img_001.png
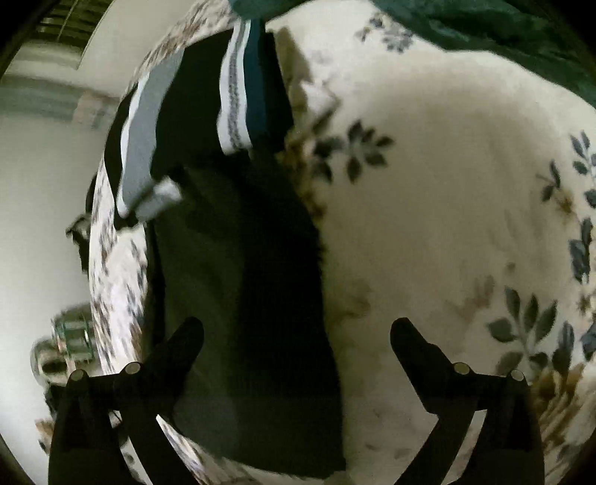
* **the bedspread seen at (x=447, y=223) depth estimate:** 14.4 cm
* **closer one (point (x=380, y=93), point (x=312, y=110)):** Point (x=380, y=93)
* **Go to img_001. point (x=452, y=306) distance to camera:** 13.9 cm
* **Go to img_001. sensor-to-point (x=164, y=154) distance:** 18.9 cm
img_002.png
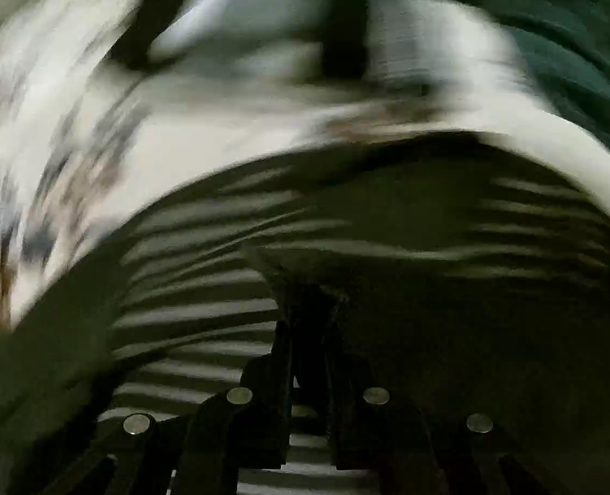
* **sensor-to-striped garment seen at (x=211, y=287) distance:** 11.9 cm
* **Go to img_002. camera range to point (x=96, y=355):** 11.1 cm
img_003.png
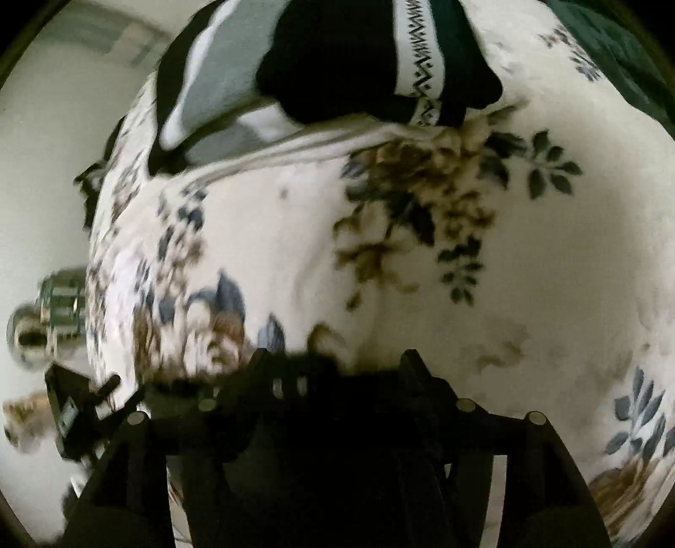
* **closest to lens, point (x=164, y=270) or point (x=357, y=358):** Point (x=357, y=358)
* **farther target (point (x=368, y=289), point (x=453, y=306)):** Point (x=368, y=289)
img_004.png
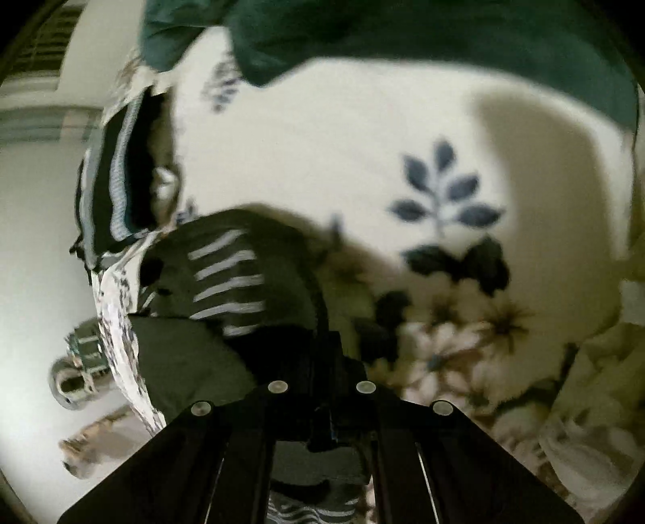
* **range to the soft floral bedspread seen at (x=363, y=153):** 13.7 cm
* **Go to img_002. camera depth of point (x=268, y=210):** 12.8 cm
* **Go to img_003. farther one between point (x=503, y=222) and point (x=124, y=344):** Point (x=124, y=344)
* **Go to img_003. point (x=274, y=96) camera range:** 11.7 cm
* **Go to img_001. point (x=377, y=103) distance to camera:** 17.4 cm
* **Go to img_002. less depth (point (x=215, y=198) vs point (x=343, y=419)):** Point (x=343, y=419)
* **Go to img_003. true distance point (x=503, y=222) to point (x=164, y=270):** 36.2 cm
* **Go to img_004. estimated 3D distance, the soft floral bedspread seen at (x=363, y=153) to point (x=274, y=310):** 11.4 cm
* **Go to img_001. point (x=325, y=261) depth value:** 19.5 cm
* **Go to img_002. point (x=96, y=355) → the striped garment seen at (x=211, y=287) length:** 5.7 cm
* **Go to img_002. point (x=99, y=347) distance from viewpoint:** 11.2 cm
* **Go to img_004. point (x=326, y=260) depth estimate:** 16.2 cm
